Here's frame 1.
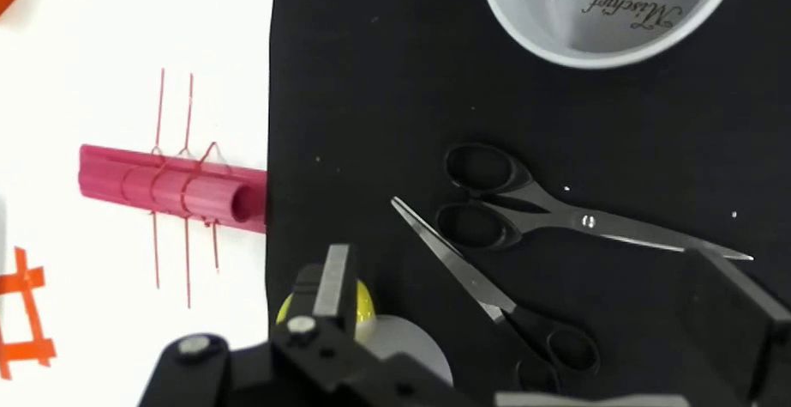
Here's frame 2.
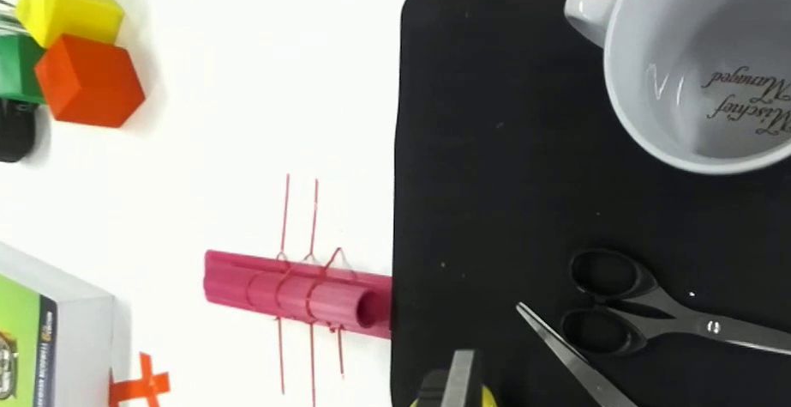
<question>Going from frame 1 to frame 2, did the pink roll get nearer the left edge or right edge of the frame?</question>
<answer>right edge</answer>
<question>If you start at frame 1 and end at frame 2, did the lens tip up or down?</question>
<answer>up</answer>
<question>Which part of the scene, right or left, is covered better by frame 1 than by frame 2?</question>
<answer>right</answer>
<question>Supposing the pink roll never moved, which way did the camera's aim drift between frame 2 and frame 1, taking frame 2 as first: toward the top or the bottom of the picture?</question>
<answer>the bottom</answer>
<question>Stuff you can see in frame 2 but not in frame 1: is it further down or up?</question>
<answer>up</answer>
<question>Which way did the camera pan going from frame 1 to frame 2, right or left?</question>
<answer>left</answer>
